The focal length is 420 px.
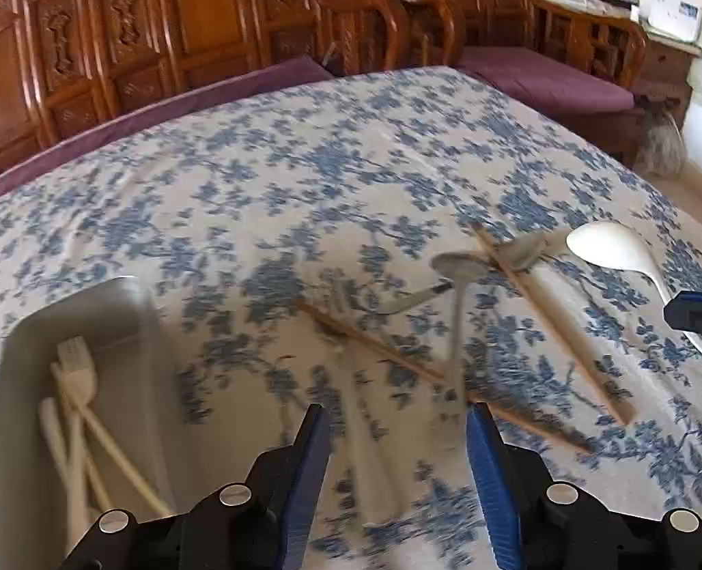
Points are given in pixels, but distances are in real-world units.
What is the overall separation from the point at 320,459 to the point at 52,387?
10.08 inches

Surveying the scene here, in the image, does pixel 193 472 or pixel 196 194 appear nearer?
pixel 193 472

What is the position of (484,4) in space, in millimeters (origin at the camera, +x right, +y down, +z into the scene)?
(445, -1029, 1219)

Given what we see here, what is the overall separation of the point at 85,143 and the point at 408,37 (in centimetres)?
85.4

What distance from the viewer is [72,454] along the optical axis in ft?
0.681

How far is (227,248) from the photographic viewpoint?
347mm

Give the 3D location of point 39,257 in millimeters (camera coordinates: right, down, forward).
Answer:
(-349, -36, 374)

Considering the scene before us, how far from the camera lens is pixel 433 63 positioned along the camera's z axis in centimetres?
87.1

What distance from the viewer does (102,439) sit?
0.215 m

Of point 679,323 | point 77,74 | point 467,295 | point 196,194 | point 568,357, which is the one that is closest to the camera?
point 679,323

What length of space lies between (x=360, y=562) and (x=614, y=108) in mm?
1208

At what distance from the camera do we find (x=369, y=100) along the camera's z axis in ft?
1.900

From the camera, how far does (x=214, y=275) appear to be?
32.2 cm

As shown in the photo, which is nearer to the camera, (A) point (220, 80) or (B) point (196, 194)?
(B) point (196, 194)

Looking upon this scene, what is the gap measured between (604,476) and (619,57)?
1369 millimetres

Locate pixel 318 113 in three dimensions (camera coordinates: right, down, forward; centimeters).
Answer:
(-4.9, -23.7, 54.7)

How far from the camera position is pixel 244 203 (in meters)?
0.393

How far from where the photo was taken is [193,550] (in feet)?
0.199

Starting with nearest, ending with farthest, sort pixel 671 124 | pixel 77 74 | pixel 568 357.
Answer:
pixel 568 357 → pixel 77 74 → pixel 671 124

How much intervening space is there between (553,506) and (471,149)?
17.28 inches

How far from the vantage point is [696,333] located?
0.573 feet

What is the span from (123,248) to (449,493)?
1.140ft

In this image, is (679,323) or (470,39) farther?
(470,39)
